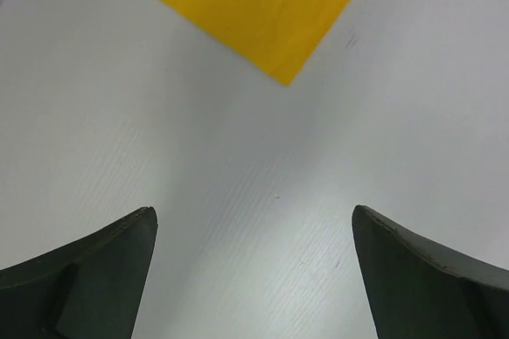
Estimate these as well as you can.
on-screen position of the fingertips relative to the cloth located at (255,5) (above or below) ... below
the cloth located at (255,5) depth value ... 277mm
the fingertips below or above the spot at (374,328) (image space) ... above
